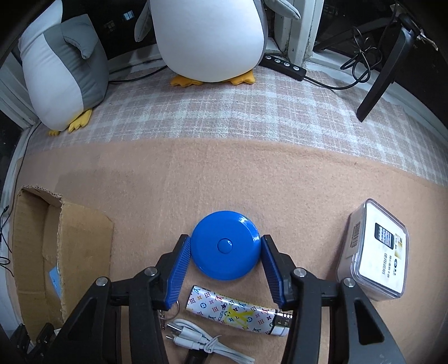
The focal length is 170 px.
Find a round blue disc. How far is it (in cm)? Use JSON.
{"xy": [226, 247], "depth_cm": 11.2}
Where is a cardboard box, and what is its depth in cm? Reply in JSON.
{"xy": [83, 251], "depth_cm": 9.1}
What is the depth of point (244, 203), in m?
0.136
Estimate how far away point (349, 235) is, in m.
0.108
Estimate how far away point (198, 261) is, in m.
0.112
